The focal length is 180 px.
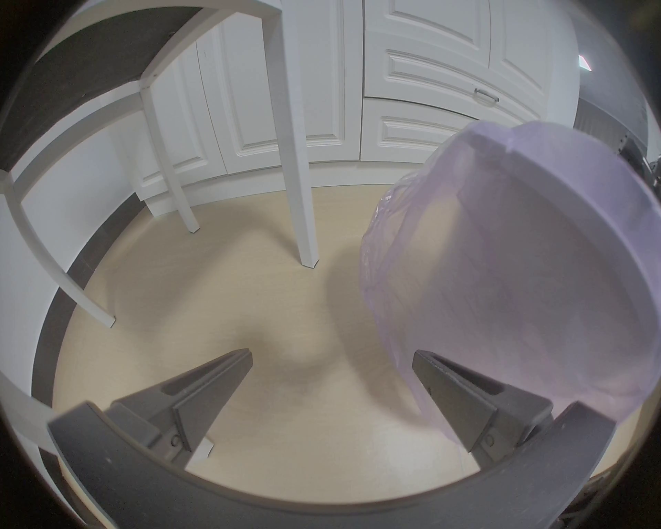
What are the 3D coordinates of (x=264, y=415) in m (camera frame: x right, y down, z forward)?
(-0.079, 0.183, 0.169)

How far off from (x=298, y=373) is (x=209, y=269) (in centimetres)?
27.5

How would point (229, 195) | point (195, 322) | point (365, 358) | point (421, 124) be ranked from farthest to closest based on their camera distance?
point (229, 195), point (421, 124), point (195, 322), point (365, 358)

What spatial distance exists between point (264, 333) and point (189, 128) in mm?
567

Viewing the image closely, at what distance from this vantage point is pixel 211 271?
1.062 ft

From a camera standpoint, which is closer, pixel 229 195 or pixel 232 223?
pixel 232 223

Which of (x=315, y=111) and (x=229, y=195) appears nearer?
(x=315, y=111)

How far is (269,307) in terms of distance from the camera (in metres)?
0.269

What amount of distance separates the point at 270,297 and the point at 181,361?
0.182 meters

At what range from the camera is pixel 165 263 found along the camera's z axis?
1.133 feet

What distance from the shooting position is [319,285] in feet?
0.969

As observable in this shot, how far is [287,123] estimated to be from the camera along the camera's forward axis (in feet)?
0.502

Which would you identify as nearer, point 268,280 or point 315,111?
point 268,280

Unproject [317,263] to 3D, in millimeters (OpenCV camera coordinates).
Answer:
(-23, -4, 328)

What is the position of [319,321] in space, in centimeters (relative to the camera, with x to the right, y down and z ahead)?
(-1.5, 8.1, 25.3)

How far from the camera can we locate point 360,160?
19.01 inches

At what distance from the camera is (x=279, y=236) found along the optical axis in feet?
1.265

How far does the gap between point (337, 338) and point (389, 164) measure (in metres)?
0.527

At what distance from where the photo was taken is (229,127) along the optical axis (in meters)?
0.363

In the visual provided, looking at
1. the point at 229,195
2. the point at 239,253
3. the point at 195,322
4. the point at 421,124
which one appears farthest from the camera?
the point at 229,195

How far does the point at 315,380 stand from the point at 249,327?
0.124 meters

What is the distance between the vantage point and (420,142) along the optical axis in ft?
1.447

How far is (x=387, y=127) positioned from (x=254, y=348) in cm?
59.8
